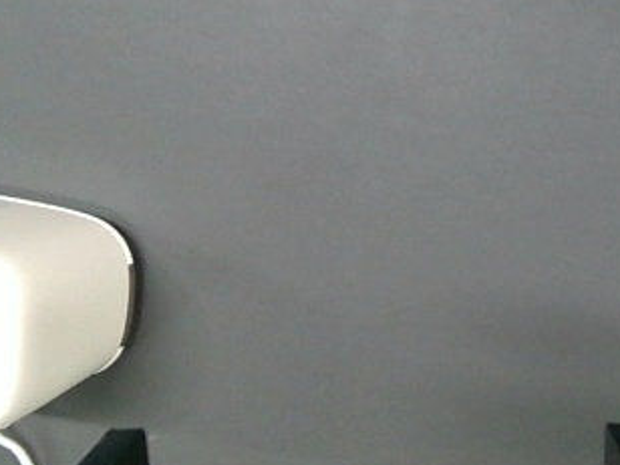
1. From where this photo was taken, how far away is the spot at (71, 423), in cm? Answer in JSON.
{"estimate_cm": 72.0}
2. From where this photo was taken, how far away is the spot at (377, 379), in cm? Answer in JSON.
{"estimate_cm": 64.5}
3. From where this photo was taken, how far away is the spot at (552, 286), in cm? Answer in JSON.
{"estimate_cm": 59.6}
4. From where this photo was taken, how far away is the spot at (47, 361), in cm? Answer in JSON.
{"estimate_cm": 56.4}
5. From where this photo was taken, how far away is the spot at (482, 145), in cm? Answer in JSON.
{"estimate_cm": 59.2}
